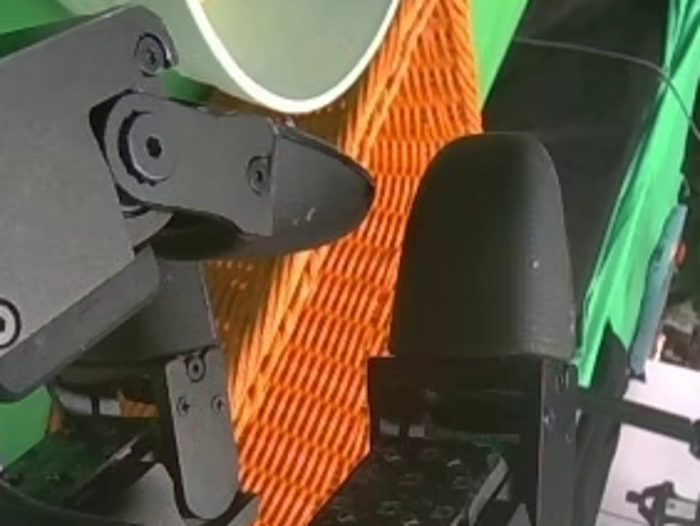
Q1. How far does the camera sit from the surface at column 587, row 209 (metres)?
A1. 1.103 metres

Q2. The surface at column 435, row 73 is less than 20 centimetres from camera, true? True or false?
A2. false

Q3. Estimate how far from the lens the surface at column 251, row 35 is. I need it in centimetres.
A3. 33.0 centimetres

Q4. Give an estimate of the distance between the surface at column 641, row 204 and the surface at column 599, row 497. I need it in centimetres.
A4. 47.9 centimetres

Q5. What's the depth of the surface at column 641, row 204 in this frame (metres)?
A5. 1.290 metres

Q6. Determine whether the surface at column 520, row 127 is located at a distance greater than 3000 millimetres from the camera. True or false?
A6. false

